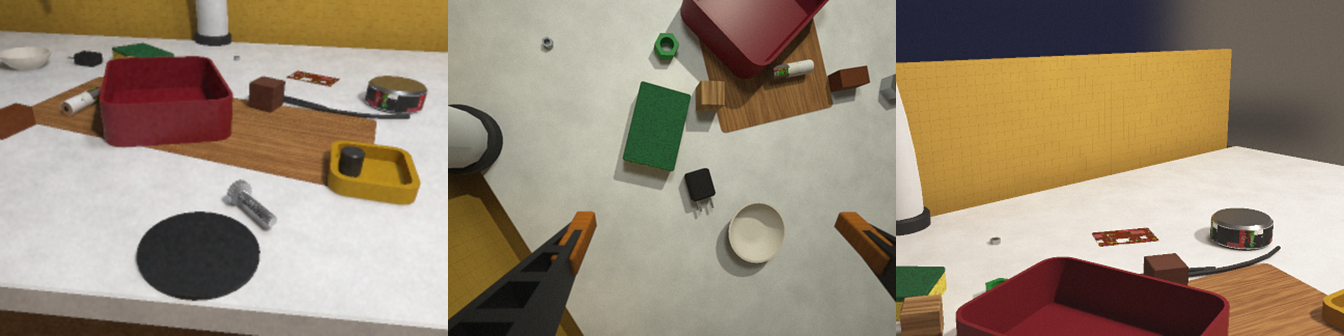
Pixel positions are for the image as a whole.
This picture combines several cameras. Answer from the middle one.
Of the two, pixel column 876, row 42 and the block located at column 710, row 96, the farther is pixel column 876, row 42.
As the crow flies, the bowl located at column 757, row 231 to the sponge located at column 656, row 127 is 22.8 cm.
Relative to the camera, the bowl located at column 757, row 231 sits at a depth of 39.2 cm.
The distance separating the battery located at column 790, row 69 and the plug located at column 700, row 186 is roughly 23.0 cm.
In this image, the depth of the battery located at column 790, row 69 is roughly 38.4 cm.
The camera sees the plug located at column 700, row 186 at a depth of 36.1 cm.
